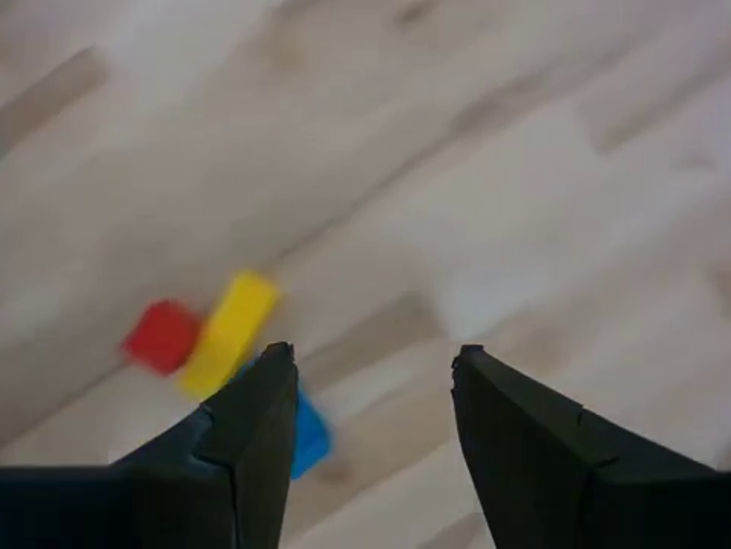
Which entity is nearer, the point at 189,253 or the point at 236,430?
the point at 236,430

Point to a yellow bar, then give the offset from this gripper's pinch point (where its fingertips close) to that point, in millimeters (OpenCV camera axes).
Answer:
[227, 331], offset (-78, 11, 157)

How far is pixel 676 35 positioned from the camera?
0.291 m

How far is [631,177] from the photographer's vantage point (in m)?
0.292

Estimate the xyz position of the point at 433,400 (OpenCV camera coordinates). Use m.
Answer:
(0.039, 0.073, 0.291)

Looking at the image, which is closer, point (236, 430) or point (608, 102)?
point (236, 430)

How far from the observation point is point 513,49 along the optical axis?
0.941 feet

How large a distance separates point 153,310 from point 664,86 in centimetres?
31.1

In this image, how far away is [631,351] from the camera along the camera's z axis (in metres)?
0.295

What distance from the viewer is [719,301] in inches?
11.70

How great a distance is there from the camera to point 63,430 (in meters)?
0.280

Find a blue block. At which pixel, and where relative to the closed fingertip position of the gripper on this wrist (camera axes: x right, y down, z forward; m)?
[308,435], offset (-0.034, 0.067, 0.156)

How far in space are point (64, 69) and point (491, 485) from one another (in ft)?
1.025

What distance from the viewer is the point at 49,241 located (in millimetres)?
276

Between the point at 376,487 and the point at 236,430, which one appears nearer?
the point at 236,430

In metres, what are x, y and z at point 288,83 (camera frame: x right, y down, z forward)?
(-0.044, -0.109, 0.281)

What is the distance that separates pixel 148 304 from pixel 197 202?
0.066 m

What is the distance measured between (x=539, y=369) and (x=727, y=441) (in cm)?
11.8

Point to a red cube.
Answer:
(162, 337)

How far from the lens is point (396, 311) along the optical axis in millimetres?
288
